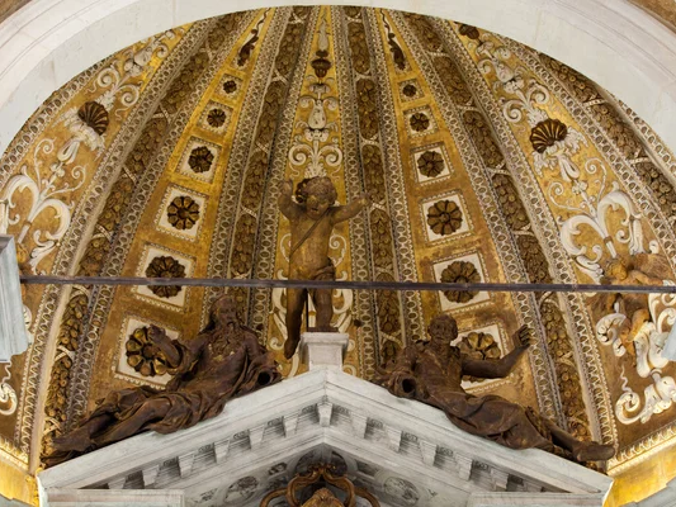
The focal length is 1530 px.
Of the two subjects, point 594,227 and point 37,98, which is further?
point 594,227

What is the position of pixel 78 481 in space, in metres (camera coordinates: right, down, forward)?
(-1.76, 1.54, 10.35)

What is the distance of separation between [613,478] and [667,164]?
2466 millimetres

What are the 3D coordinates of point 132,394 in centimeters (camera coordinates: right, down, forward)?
(-146, 100, 1085)

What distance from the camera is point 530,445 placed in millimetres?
10678

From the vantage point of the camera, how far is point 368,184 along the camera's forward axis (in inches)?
535

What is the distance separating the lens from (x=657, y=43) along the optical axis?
10.8 metres

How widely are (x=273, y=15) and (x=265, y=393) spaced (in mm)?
4188

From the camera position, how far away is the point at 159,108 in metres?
13.1

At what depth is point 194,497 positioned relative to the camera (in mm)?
10710

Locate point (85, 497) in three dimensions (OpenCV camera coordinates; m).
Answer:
(-1.70, 1.64, 10.30)

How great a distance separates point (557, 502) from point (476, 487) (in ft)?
1.96

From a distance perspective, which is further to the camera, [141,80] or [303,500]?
[141,80]

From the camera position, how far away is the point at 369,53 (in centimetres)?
1366

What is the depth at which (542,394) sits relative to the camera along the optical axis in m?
12.7

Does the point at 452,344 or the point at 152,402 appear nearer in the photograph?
the point at 152,402

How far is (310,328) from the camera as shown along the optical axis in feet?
37.6

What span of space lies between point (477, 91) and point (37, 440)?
474cm

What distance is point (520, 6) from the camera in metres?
11.2

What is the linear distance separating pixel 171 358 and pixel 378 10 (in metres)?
4.14

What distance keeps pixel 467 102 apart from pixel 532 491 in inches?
155
